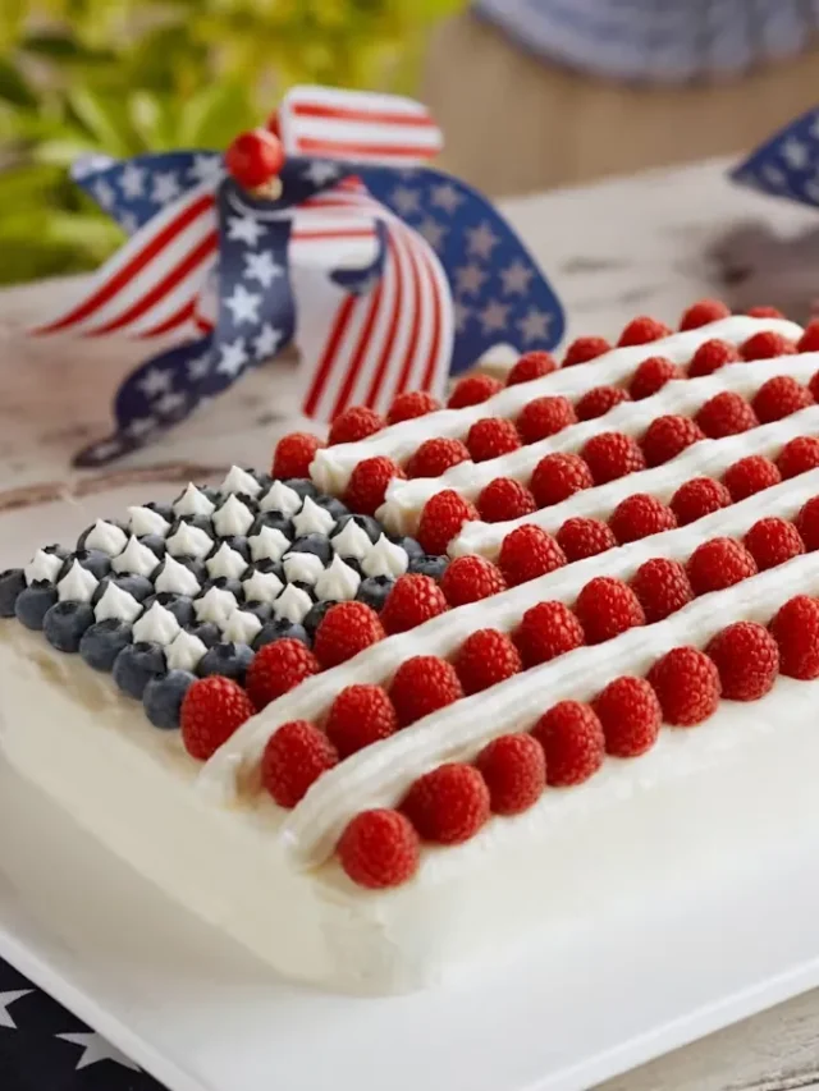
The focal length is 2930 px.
At its longest, the red raspberry near (213, 714) measures roughly 2.1cm.
Of the white frosting stripe near (525, 392) and the red raspberry near (213, 714), the more distant from the viewpoint is the white frosting stripe.
